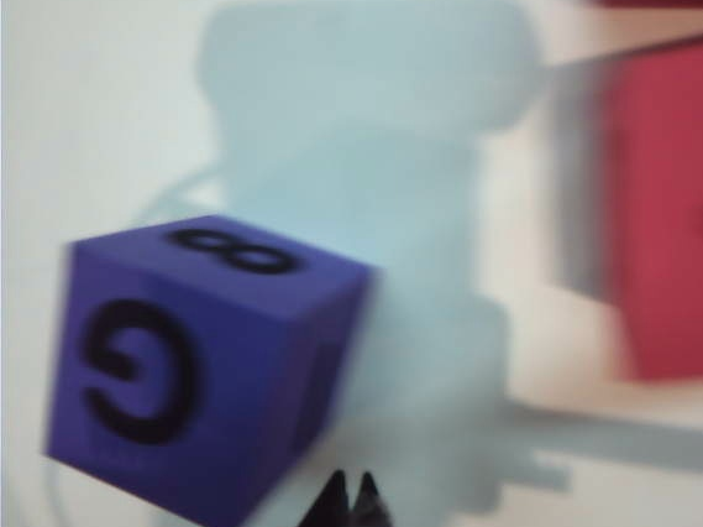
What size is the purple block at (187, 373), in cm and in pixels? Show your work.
Physical span ≈ 7.2 cm
Edges: (149, 501), (234, 221)
Span in pixels = √((234 − 149)² + (501 − 221)²) = 293 px
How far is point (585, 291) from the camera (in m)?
0.14
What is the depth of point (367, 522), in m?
0.08
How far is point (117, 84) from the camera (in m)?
0.16
